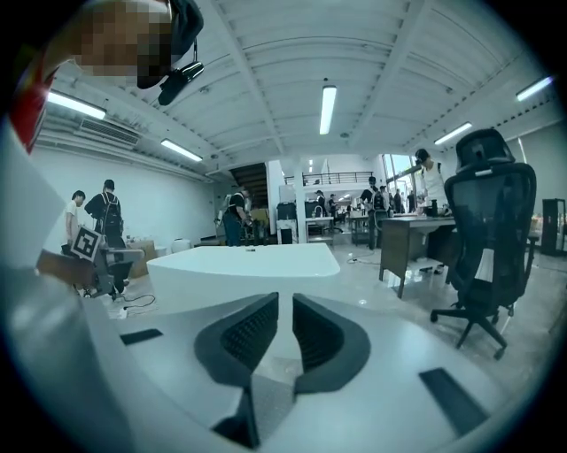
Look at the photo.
Question: The spot at (169, 183) closer than 2 meters to the lens? Return a boolean.
Answer: False

Question: Compare the depth of the spot at (372, 146) and the spot at (340, 128). Which is farther? Tell me briefly.
Answer: The more distant is the spot at (372, 146).

Question: Guess how far the spot at (349, 239) is from the lens. Tell me briefly.
Answer: I'd say 3.78 meters.

